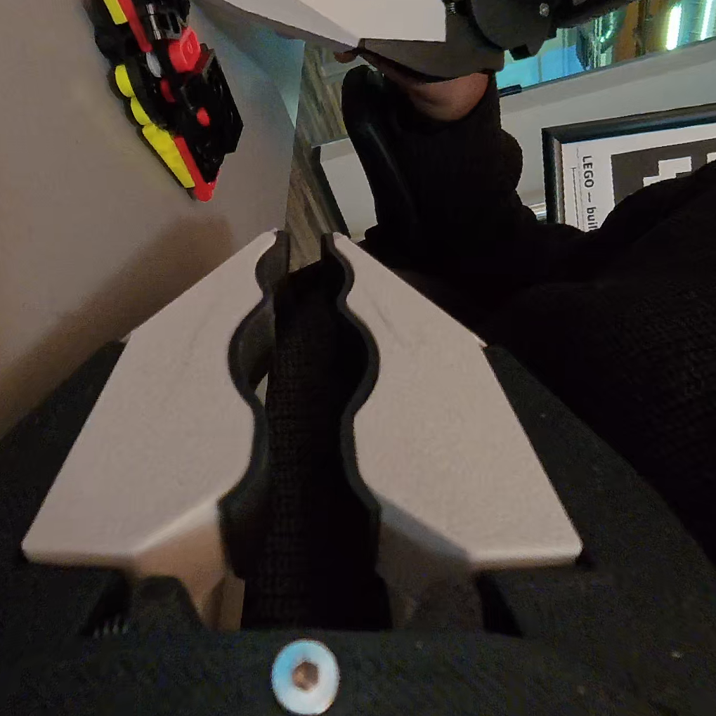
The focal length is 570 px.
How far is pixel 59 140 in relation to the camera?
11.4 centimetres

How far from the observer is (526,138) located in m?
2.868

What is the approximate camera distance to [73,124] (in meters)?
0.119

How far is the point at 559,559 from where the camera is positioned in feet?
0.228

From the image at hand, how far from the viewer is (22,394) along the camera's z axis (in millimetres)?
99

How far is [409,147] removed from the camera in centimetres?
32.8

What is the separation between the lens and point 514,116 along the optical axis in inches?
112.60

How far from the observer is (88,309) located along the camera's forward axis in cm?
11.9

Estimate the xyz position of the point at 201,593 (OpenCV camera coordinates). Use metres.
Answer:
(-0.020, 0.029, 0.075)

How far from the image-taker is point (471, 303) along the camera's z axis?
346 mm
